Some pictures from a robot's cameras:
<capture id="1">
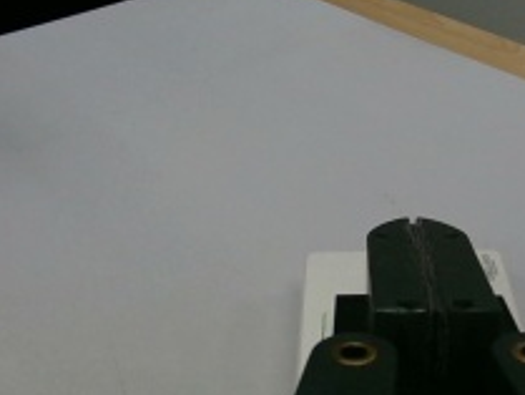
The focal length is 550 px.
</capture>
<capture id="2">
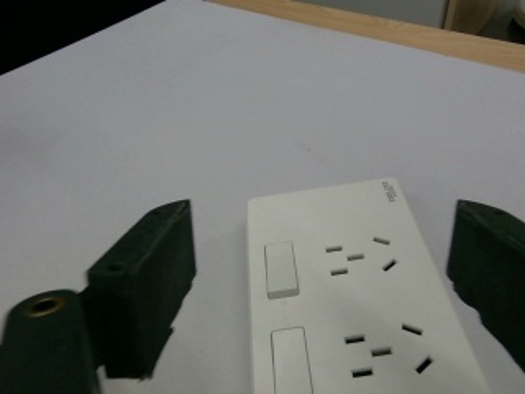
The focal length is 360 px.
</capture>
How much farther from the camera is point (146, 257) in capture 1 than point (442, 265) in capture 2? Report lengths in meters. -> 0.102
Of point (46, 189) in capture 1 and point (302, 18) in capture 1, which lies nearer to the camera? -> point (46, 189) in capture 1
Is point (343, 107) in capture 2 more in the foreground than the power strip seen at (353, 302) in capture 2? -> no
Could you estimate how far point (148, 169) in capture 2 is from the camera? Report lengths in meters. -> 0.272
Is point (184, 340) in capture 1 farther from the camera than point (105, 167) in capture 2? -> no
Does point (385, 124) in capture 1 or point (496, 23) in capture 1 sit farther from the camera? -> point (496, 23) in capture 1
